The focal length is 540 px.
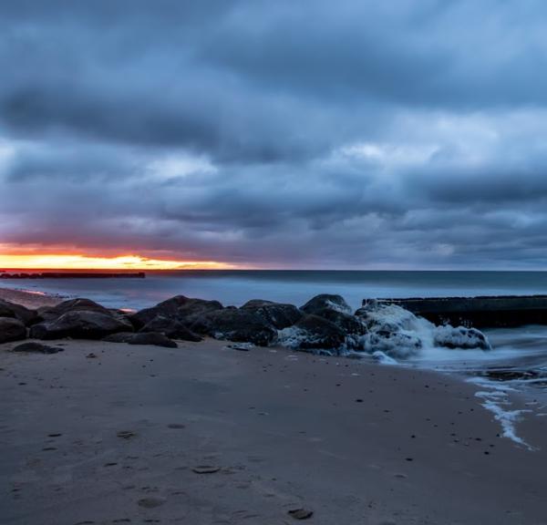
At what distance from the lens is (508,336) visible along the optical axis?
19.9 metres

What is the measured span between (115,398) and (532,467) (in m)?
4.25

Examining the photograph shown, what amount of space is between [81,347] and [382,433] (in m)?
6.62

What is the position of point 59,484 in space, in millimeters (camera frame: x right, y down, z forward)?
(-1375, 1428, 3482)

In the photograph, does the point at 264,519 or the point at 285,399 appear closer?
the point at 264,519

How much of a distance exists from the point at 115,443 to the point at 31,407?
1552 mm

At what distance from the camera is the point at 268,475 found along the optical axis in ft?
12.6

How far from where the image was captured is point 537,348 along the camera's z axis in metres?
16.1

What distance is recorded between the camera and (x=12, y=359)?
8383mm

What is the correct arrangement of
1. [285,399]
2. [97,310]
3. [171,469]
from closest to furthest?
[171,469] → [285,399] → [97,310]

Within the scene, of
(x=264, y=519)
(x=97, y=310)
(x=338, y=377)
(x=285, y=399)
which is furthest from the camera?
(x=97, y=310)

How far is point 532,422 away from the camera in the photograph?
6.58m

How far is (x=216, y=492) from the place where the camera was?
344cm

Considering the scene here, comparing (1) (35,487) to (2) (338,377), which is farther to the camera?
(2) (338,377)

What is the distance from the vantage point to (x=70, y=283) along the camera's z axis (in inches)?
2808

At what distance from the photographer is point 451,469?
4.46 m

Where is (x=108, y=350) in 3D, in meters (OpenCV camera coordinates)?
(-3.01, 1.60, 9.86)

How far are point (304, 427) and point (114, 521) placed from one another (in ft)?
8.90

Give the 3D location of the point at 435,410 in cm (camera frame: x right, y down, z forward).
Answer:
(207, 190, 693)

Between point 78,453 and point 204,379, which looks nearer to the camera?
point 78,453

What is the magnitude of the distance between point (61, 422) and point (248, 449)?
5.82ft

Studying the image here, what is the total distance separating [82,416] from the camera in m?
5.13

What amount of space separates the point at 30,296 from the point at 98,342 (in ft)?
91.4
